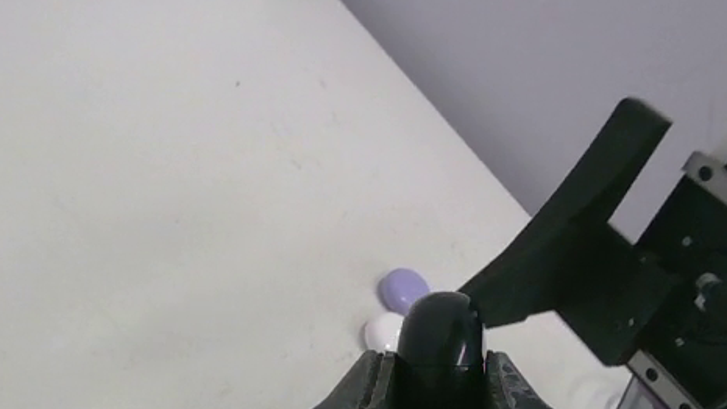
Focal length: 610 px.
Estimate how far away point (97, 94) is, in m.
0.490
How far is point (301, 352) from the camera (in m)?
0.476
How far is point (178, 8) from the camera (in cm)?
61.1
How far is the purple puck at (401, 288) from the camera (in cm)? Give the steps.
Physical span ≈ 4.4 cm
Edges: (385, 305), (417, 273)
Span in the image = √((417 − 385)² + (305 − 273)²) = 45 px
Distance from the camera = focal length × physical span / span in the image = 610 × 4.4 / 45 = 59.6 cm
